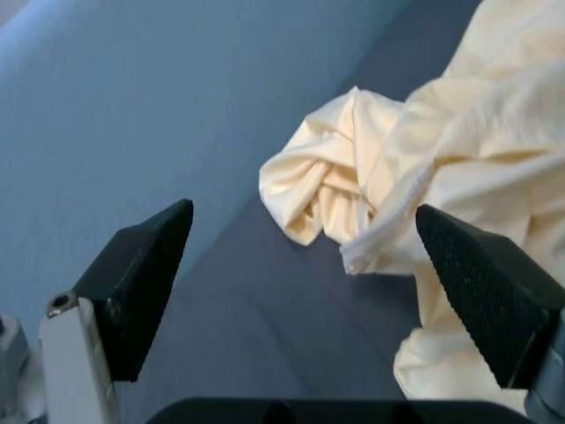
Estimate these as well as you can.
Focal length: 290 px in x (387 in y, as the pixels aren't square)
As for the spot at pixel (546, 244) and the spot at pixel (117, 152), the farther away is the spot at pixel (117, 152).
Between the spot at pixel (353, 348) and the spot at pixel (19, 187), the lens is nearest to the spot at pixel (353, 348).
Measured from the camera, the spot at pixel (265, 85) is 530 mm away.
